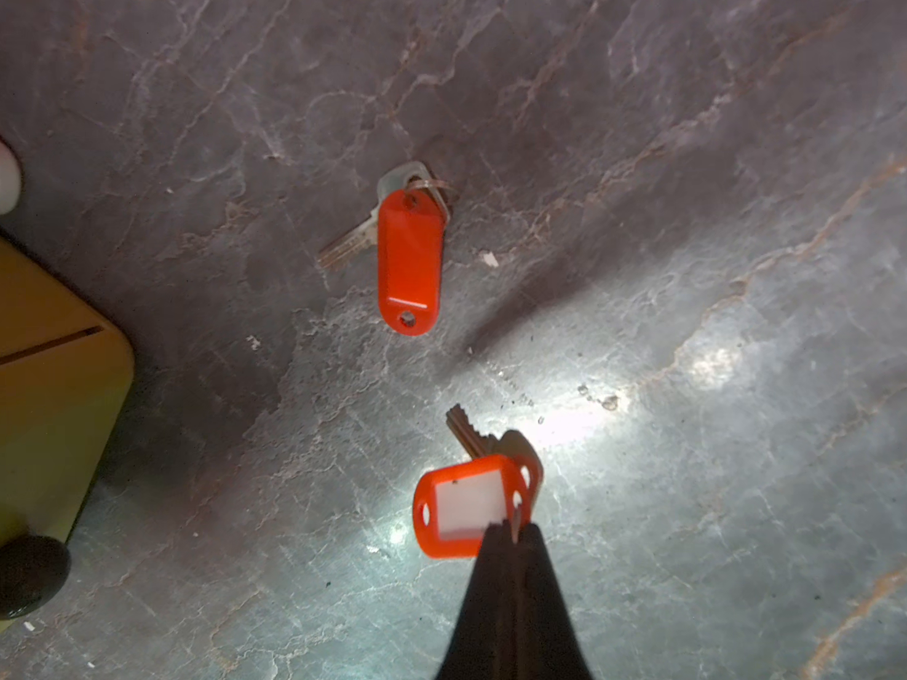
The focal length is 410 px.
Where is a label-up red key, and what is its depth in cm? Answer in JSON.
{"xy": [413, 221], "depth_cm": 13.5}
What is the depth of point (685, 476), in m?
0.153
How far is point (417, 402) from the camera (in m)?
0.163
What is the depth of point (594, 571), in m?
0.174
